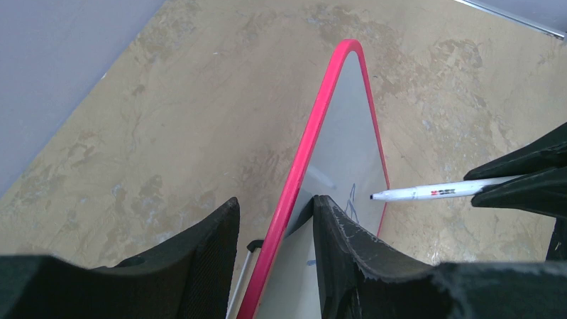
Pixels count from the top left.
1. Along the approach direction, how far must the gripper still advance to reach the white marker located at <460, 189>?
32 millimeters.
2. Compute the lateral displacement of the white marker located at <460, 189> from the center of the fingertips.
Right by 115 millimeters.
